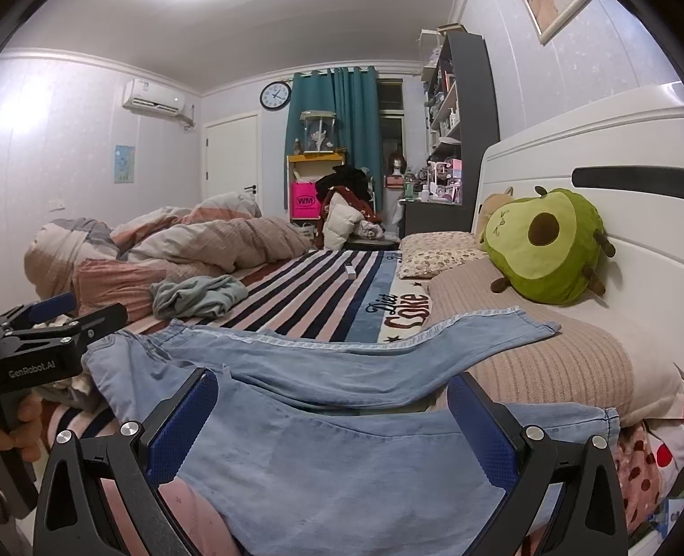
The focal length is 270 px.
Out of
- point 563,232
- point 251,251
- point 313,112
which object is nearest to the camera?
point 563,232

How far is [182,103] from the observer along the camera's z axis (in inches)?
97.75

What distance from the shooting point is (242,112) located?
9.784 feet

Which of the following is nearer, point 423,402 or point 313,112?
point 423,402

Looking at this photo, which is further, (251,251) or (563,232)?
(251,251)

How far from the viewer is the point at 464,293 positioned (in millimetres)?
579

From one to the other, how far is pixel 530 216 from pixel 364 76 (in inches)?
118.05

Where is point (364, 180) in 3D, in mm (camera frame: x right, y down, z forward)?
(196, -835, 2255)

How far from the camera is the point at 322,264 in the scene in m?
1.21

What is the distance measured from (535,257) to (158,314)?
0.93 metres

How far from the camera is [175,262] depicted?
0.83 meters

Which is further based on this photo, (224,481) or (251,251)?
(251,251)

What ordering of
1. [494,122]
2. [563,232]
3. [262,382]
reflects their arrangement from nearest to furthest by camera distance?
1. [262,382]
2. [563,232]
3. [494,122]

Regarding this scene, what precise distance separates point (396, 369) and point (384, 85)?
337.6cm

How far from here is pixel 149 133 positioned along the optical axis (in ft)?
7.34

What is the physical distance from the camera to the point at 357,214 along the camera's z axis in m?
2.11

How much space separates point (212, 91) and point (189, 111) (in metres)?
0.47

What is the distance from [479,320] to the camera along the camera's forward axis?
429 mm

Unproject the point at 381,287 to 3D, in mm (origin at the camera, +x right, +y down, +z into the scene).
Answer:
(130, 29, 893)

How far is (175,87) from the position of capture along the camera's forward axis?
2.38 metres

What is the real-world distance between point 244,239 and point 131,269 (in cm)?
47.9

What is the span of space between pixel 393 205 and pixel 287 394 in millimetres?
2940

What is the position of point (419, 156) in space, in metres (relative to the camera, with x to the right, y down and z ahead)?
(0.887, -1.382, 2.825)
